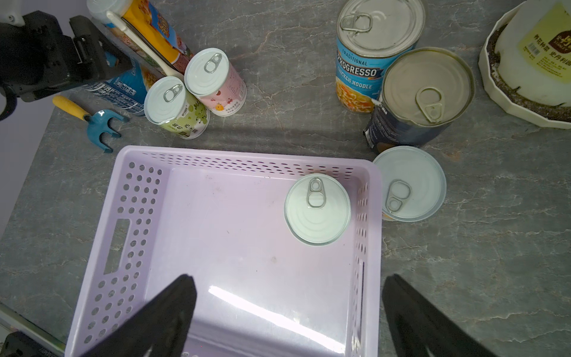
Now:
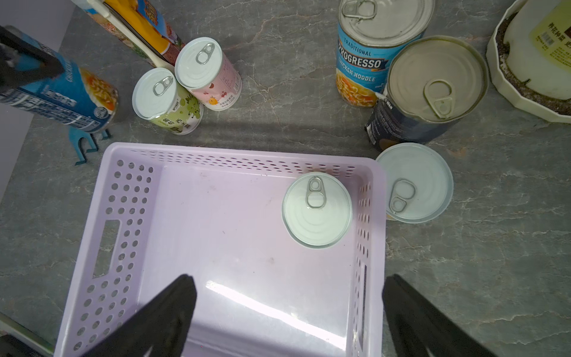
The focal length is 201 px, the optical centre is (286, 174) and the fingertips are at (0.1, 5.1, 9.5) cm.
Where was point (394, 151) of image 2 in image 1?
[390, 153]
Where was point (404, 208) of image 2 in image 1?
[400, 207]
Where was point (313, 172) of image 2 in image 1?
[314, 173]
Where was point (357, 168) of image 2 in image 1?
[355, 169]
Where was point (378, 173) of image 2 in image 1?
[375, 175]
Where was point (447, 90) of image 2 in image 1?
[437, 96]
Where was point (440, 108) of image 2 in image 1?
[431, 113]
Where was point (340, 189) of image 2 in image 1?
[340, 190]
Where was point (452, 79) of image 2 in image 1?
[442, 87]
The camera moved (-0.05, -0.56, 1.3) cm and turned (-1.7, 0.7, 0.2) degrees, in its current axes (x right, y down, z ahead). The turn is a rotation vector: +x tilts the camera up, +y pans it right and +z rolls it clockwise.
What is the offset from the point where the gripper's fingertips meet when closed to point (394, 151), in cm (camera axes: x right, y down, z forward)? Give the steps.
Match in image 1: (390, 153)
Lens distortion: small
Corrected for the turn = (390, 153) rotated by (1.7, -0.7, -0.2) degrees = (387, 147)
Disparity in x = 387 − 394 = -7 px, too small to triangulate
Depth ≈ 20.8 cm
Right of the camera ≈ 11.2 cm
Down from the camera ≈ -2.2 cm
From the fingertips = (right, down, depth) − fingertips = (11.2, -2.2, 20.8) − (0.1, 5.1, 9.5) = (11.1, -7.3, 11.3) cm
Would closing now pinch that exact spot? no
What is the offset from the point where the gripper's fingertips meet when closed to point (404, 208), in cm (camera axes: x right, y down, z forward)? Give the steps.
Match in image 1: (400, 207)
Lens distortion: small
Corrected for the turn = (400, 207) rotated by (1.7, -0.7, -0.2) degrees = (396, 200)
Disparity in x = 396 − 404 = -8 px, too small to triangulate
Depth ≈ 19.6 cm
Right of the camera ≈ 11.6 cm
Down from the camera ≈ 3.1 cm
From the fingertips = (right, down, depth) − fingertips = (11.6, 3.1, 19.6) − (0.1, 5.1, 9.5) = (11.5, -2.0, 10.1) cm
Would closing now pinch that exact spot? no
